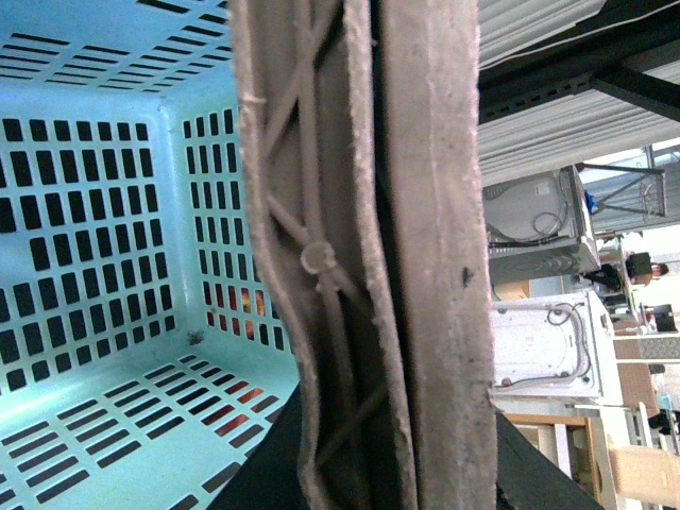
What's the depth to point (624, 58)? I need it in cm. 58.2 centimeters
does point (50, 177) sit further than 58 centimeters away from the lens no
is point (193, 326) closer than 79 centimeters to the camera yes
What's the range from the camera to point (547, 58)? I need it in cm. 63.2 centimeters
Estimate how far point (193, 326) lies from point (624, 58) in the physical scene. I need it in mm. 656 millimeters
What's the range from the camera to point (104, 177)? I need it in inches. 11.5 inches
